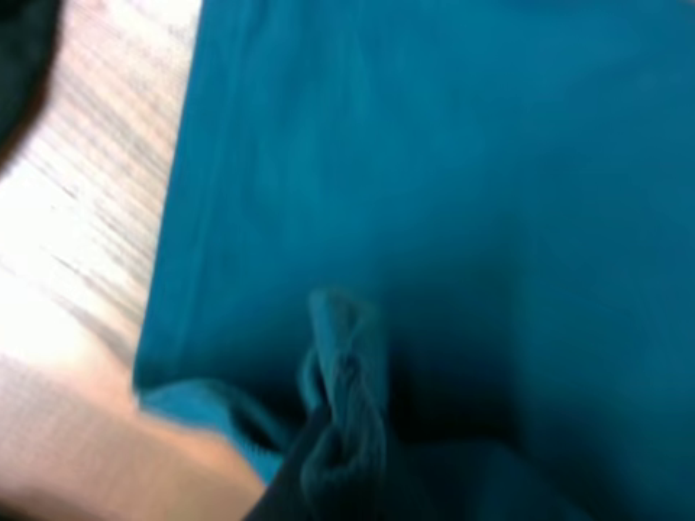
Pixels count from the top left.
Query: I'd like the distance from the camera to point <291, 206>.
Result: 21.3 centimetres
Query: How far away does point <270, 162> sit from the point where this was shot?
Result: 21.2 centimetres
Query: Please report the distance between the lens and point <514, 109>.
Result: 20.3 centimetres
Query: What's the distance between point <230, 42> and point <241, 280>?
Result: 10.3 centimetres
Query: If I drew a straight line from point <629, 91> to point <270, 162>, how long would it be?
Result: 16.0 centimetres
